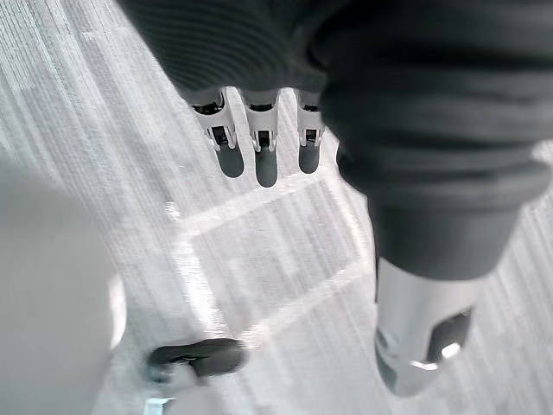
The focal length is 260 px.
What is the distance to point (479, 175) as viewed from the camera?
5.1 centimetres

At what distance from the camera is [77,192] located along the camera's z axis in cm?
45.6

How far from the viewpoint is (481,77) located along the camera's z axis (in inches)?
1.66

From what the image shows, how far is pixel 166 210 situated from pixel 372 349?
583 millimetres

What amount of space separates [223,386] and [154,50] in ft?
1.900

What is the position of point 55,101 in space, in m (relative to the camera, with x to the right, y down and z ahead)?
(-0.410, -0.205, 0.460)

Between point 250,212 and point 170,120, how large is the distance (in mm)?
245

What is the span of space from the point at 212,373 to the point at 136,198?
357mm

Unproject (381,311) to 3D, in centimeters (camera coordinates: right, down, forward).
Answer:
(2.6, 2.6, 7.1)

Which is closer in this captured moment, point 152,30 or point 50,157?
point 152,30

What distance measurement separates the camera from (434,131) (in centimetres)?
4.8

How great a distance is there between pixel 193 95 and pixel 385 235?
81 millimetres

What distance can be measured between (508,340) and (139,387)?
1141 millimetres

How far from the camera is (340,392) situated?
23.51 inches

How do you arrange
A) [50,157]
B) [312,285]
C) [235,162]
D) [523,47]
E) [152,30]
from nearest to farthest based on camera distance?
[523,47], [152,30], [235,162], [50,157], [312,285]

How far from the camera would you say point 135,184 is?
1.609 ft

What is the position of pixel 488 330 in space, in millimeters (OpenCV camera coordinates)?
(674, 378, 854)

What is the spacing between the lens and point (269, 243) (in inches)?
22.36

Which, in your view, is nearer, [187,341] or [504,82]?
[504,82]

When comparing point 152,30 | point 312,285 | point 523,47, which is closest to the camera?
point 523,47

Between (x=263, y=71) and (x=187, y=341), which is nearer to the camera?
(x=263, y=71)

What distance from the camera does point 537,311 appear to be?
1012 millimetres

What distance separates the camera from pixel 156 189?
1.650ft
